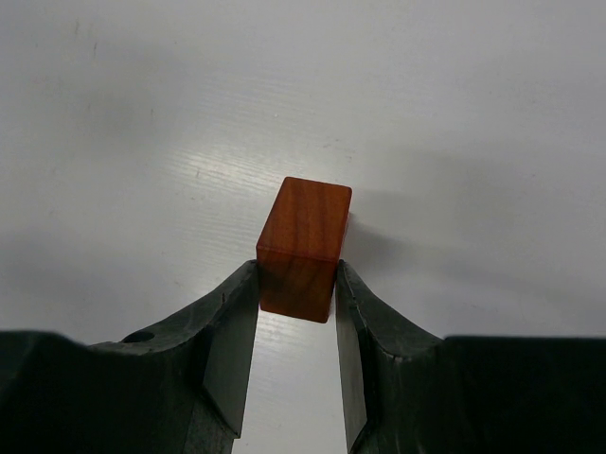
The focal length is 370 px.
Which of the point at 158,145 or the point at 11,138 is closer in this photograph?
the point at 158,145

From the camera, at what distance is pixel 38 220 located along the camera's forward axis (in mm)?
350

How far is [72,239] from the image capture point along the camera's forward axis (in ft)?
1.13

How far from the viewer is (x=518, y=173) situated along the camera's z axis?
11.34 inches

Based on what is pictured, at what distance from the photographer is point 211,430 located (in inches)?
3.21

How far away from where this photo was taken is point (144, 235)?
1.093 ft

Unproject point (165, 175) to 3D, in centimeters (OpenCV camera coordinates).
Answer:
(-13.0, -4.4, 33.1)

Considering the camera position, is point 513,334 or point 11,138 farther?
point 11,138

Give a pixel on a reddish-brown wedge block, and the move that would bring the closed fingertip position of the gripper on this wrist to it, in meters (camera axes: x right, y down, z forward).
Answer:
(303, 248), offset (0.003, -0.010, -0.017)

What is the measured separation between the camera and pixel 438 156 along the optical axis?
297 millimetres

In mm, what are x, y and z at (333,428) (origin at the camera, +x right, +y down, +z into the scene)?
(19, 168, 305)

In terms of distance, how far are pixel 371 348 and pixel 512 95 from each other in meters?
0.29

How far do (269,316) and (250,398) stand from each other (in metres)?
0.07

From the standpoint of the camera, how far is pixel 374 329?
0.08 m

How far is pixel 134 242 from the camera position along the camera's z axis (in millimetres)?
334

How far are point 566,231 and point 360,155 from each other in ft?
0.55

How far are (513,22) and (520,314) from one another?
23.0cm

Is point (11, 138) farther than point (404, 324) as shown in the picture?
Yes
